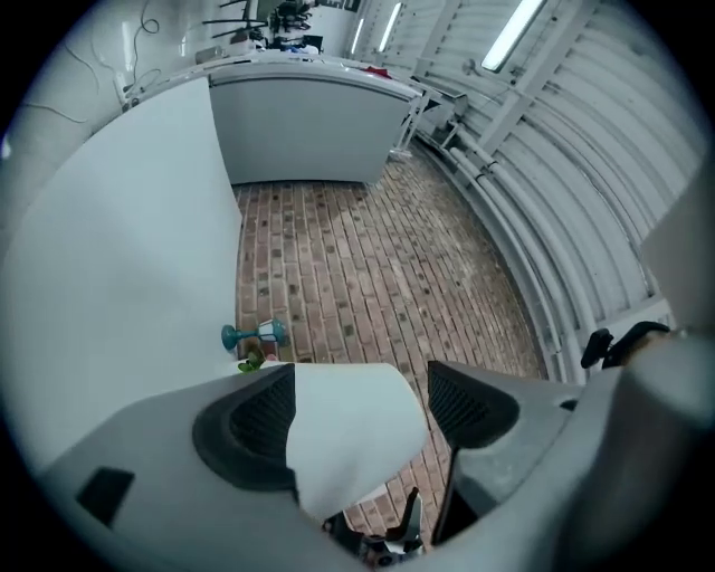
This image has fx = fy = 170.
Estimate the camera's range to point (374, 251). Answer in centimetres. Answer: 79.8 cm
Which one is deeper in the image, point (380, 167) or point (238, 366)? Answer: point (380, 167)
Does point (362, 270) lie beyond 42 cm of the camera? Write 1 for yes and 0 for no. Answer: 1
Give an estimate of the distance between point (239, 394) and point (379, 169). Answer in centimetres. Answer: 106.7 cm
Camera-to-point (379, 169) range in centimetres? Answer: 85.3 cm
